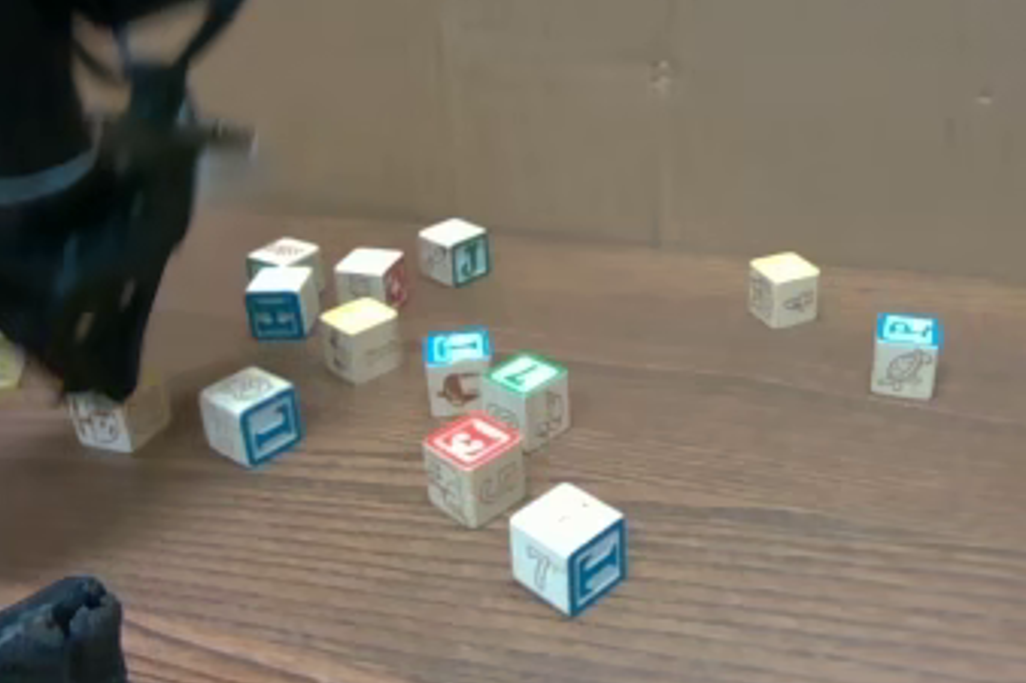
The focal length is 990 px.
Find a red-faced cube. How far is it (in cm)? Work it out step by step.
Position in the image: (472, 459)
Opposite edges: (466, 415), (485, 522)
Apparent span = √((485 - 466)² + (522 - 415)²) = 109 px
Physical span ≈ 4.4 cm
Depth = focal length · physical span / apparent span = 990 · 4.4 / 109 = 40.0 cm
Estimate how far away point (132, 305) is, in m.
0.39
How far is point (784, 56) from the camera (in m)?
0.59
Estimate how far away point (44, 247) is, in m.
0.35
